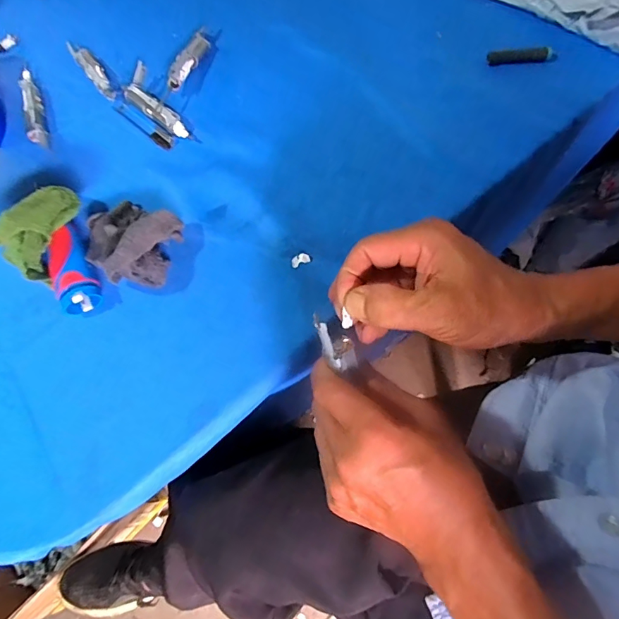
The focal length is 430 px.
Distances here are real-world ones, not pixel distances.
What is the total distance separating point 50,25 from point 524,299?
0.653 meters

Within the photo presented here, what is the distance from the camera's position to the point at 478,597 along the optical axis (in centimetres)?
24.2

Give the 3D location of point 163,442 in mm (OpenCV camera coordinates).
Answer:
(-121, 110, 357)

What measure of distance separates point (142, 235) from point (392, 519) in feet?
0.965

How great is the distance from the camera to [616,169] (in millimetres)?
899

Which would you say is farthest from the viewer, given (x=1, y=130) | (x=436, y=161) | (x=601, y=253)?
(x=601, y=253)

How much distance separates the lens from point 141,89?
47.7cm

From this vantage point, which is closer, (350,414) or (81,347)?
(350,414)

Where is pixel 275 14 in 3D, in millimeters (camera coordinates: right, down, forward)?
(-42, -360, 529)

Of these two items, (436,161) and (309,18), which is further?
(309,18)

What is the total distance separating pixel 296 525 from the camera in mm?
334

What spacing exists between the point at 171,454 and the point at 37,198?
0.867ft

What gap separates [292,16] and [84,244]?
0.365 meters

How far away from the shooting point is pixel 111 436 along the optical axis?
0.359m

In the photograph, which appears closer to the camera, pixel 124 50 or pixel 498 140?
pixel 498 140

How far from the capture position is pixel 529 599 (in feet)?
0.772

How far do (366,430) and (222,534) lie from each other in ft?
0.521

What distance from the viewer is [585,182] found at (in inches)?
36.46

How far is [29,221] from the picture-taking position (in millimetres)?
371

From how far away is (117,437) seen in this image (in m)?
0.359

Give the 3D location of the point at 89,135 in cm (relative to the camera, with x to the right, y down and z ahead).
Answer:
(-24.2, -19.2, 47.7)

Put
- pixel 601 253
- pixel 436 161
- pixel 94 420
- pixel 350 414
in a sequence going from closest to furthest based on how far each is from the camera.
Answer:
pixel 350 414
pixel 94 420
pixel 436 161
pixel 601 253

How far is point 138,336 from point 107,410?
6.8cm
